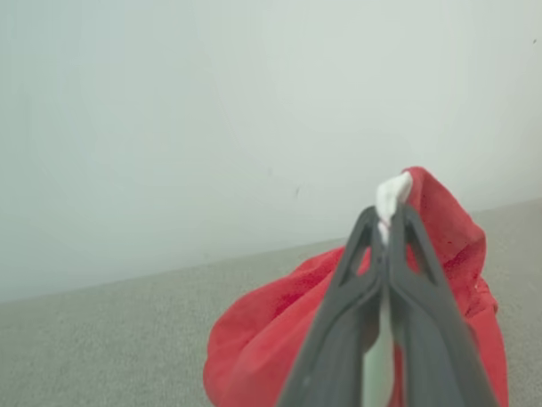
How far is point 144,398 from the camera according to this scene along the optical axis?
0.280 meters

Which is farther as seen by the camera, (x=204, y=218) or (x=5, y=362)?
(x=204, y=218)

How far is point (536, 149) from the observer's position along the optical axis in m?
0.660

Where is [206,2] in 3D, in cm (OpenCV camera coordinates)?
(-6.9, -22.5, 50.8)

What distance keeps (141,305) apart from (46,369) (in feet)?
0.258

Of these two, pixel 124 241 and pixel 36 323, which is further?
pixel 124 241

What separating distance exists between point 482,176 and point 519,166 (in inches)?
3.06

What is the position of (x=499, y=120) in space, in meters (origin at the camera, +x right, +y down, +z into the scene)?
(0.365, -0.136, 0.628)

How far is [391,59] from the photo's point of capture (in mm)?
565

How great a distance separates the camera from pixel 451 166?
64.1 cm

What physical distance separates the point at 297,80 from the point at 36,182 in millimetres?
318

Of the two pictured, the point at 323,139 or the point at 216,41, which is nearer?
the point at 216,41

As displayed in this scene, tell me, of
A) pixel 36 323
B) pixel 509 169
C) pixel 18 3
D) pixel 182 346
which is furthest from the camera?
pixel 509 169

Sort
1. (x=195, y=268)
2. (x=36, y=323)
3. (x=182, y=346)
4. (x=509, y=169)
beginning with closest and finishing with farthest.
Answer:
(x=182, y=346) → (x=36, y=323) → (x=195, y=268) → (x=509, y=169)

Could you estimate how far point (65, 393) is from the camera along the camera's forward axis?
29.4 cm

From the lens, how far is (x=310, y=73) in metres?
0.555

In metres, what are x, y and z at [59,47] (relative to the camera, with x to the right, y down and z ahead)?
(-0.213, -0.161, 0.503)

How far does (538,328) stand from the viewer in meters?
0.283

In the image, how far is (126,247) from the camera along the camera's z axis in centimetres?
59.2

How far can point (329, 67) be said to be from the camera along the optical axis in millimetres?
557

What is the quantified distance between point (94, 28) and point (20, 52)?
0.075 m

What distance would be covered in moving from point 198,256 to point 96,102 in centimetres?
22.2

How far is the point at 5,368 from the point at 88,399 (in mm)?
76
